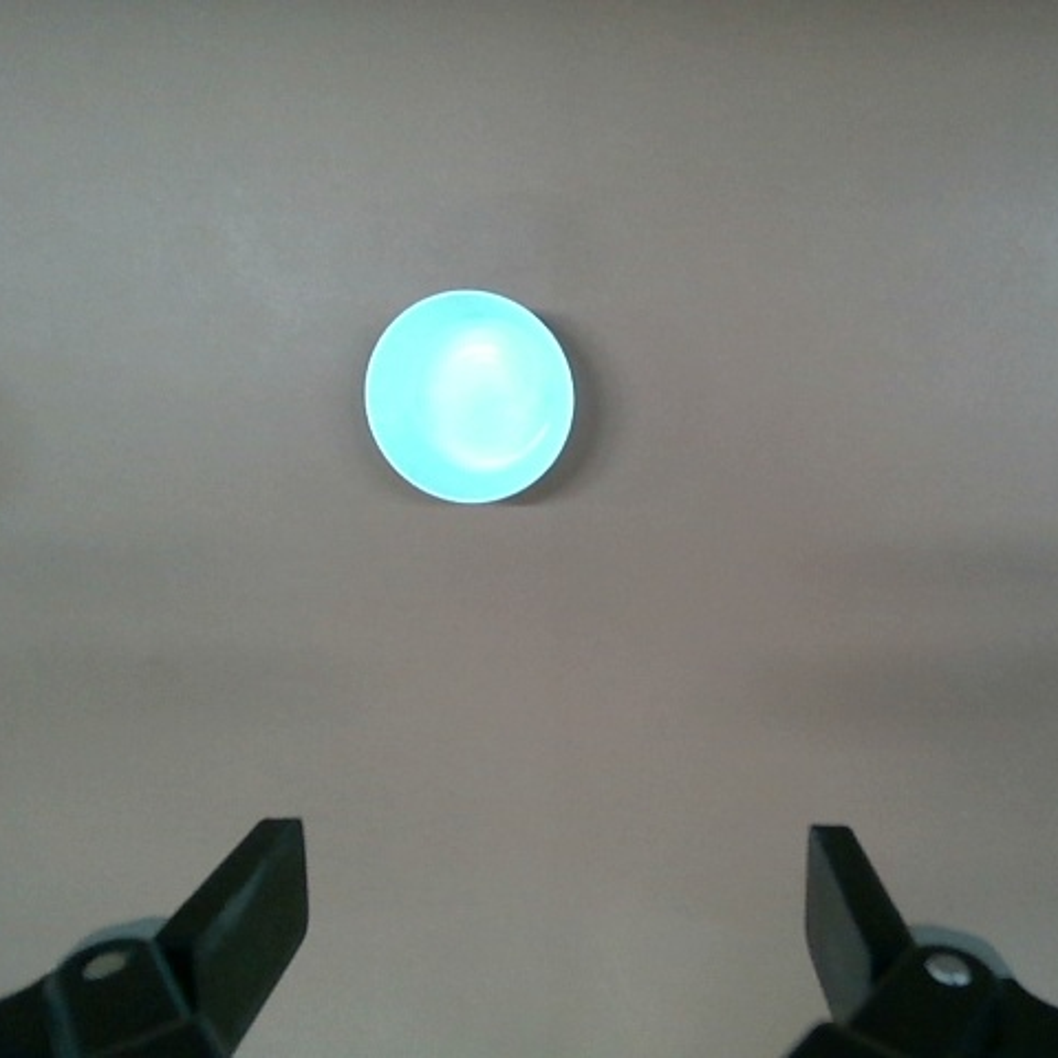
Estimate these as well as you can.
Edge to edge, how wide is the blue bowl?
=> 12.0 cm
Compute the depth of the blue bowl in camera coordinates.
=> 52.2 cm
